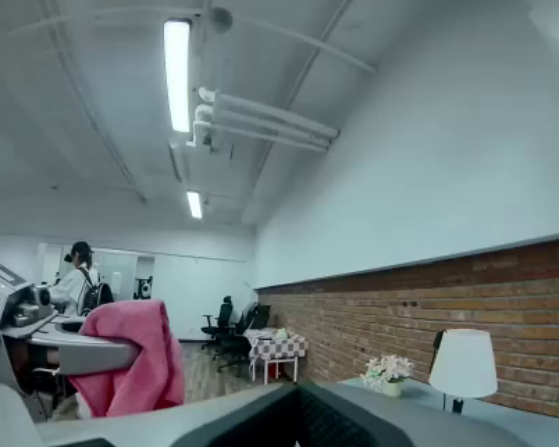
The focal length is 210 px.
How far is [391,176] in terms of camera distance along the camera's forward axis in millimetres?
1175

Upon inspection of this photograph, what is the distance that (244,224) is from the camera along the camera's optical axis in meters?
5.045

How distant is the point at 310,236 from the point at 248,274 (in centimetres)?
294.4

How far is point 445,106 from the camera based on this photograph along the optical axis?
2.798 ft

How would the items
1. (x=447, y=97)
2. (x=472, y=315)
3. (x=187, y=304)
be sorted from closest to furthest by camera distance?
(x=472, y=315) < (x=447, y=97) < (x=187, y=304)

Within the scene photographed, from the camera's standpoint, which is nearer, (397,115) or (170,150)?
(397,115)

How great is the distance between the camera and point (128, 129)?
8.311 feet

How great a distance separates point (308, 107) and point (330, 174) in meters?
0.767

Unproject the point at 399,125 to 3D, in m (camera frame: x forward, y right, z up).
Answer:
(1.171, 0.727, 0.646)

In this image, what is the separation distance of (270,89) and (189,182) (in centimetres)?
163.9

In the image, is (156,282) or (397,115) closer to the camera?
(397,115)

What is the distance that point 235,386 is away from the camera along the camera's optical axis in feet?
6.775

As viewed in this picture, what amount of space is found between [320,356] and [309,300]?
62.5 cm

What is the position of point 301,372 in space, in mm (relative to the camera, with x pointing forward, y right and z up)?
(2017, 222, -1727)

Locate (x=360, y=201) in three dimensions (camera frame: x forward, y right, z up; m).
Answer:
(1.424, 0.569, 0.166)

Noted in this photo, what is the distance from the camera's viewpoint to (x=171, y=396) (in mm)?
152

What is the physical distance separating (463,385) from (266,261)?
136.70 inches

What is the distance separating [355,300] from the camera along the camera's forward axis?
1451 millimetres

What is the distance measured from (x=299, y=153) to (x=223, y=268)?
10.077 ft

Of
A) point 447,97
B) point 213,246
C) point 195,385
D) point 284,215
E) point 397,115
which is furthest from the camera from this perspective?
point 213,246

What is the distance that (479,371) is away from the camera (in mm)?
308

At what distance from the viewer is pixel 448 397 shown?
529 mm

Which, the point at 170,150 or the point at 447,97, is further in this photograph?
the point at 170,150
